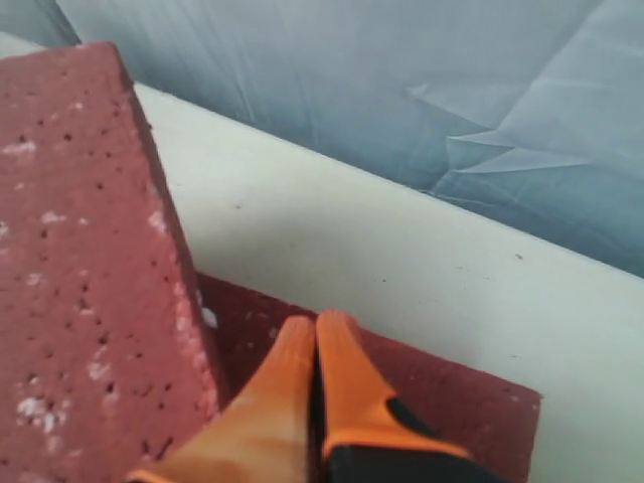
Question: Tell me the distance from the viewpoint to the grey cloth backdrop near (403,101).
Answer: About 257mm

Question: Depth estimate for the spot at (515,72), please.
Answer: About 215mm

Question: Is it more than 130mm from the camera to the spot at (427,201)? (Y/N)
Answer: Y

